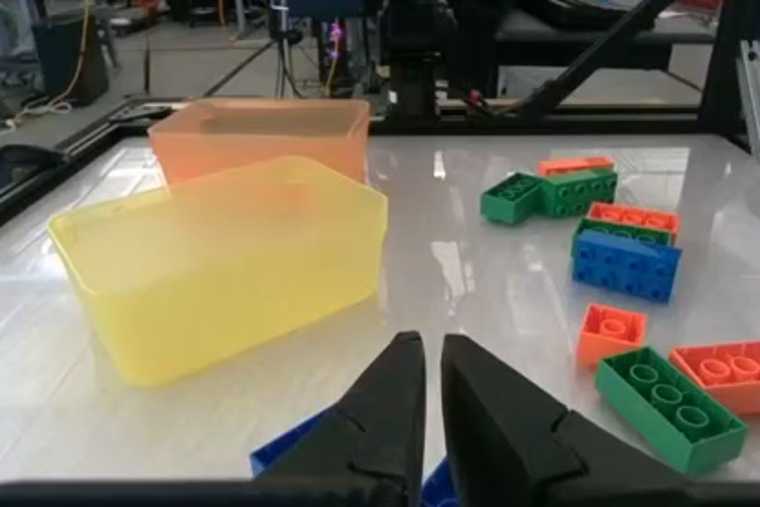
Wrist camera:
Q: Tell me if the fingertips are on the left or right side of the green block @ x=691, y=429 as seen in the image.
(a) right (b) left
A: b
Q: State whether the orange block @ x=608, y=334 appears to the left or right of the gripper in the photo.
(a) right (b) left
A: a
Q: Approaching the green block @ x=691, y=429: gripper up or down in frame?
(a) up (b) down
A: b
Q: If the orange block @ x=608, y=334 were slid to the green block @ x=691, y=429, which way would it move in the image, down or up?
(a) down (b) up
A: a
